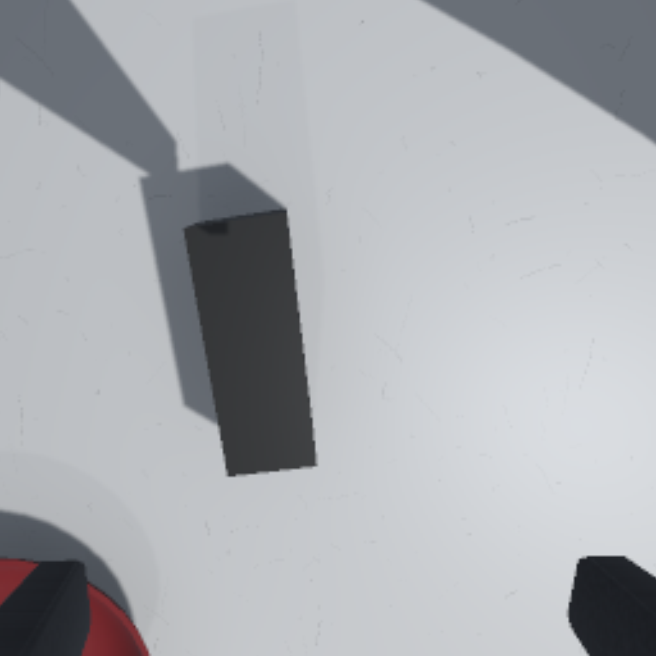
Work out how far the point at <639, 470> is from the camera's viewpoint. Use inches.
It's 10.5 inches away.
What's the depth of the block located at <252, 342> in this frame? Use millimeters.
208 millimeters.
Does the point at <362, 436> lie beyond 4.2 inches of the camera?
yes
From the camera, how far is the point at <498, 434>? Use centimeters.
About 26.0 centimeters from the camera.
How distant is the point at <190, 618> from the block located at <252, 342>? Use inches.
Roughly 5.6 inches.
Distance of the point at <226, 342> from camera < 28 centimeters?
yes
